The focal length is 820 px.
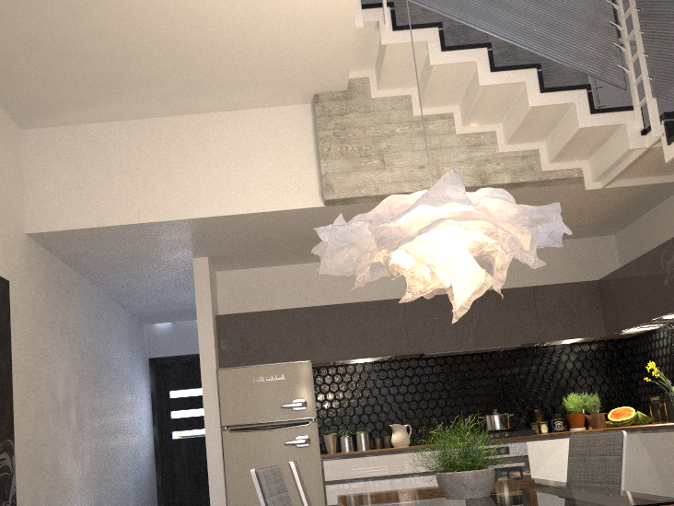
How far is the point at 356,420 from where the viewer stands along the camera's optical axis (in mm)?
7617

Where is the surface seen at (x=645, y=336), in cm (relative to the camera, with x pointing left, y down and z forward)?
(-281, 77, 754)

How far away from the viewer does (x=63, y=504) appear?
245 inches

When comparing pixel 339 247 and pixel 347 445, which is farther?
pixel 347 445

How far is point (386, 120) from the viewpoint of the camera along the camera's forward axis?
6.12 meters

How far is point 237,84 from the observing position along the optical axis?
5864 mm

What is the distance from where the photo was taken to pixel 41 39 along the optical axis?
4964 millimetres

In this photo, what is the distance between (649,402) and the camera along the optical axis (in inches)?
297

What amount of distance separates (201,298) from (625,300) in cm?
368

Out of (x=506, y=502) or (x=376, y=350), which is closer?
(x=506, y=502)

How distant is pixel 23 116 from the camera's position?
598cm

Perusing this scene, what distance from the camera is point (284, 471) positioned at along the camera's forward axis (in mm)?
6805

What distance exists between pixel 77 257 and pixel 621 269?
4.65 m

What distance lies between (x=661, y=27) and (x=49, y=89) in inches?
154

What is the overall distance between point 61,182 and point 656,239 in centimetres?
500

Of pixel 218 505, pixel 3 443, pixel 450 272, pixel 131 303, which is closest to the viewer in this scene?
pixel 450 272

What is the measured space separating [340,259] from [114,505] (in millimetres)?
5452

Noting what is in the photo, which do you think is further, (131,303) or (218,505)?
(131,303)

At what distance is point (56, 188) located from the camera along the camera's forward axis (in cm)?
610

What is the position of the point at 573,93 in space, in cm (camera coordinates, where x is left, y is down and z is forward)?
(-149, -100, 531)

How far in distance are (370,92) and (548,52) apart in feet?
4.55

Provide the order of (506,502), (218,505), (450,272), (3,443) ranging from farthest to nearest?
(218,505) > (3,443) > (450,272) > (506,502)

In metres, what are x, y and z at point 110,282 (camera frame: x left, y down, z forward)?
(2.22, 0.29, 7.89)
